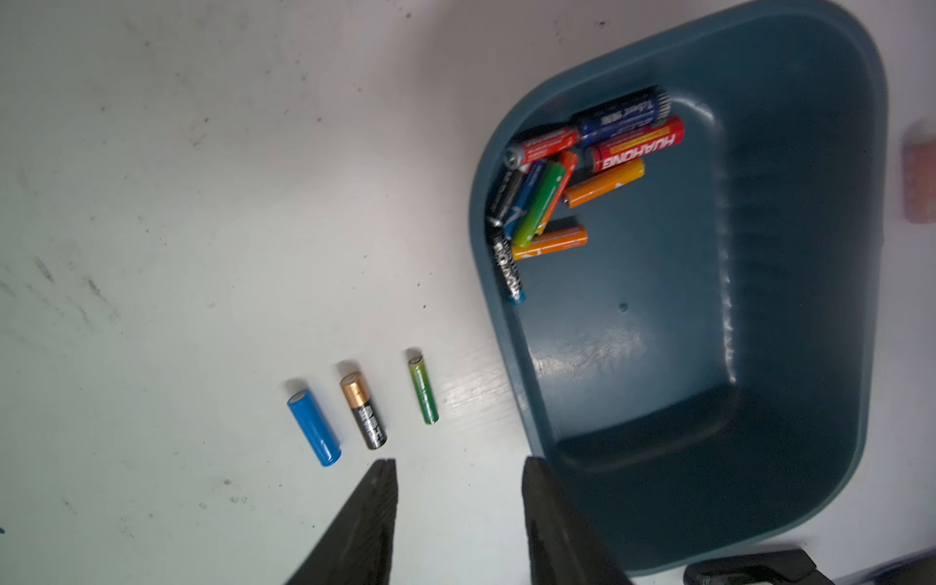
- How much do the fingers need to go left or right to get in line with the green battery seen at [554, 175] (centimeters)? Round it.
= 5 right
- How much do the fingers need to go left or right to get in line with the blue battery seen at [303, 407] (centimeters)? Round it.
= 10 left
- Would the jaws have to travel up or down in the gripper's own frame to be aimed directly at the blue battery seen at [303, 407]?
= down
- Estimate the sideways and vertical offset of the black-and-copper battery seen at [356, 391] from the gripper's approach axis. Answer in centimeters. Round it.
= 7 left, then 5 down
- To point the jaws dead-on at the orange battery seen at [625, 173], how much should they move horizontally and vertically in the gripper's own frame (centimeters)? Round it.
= 9 right, then 6 up
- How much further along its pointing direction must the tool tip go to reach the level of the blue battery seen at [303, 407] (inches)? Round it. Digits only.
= 3
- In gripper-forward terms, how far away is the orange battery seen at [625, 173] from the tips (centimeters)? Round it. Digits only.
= 12
